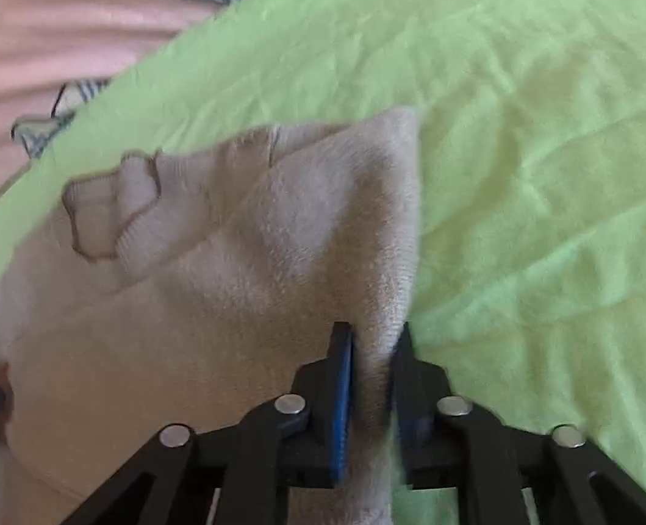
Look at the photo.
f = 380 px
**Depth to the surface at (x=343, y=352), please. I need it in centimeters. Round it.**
10

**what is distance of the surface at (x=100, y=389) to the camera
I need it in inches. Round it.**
8

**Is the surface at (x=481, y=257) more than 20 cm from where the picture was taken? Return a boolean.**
false

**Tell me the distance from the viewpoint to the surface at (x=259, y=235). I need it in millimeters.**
161

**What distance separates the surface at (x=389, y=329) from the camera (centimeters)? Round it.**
11

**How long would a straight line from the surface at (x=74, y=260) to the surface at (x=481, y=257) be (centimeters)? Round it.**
31

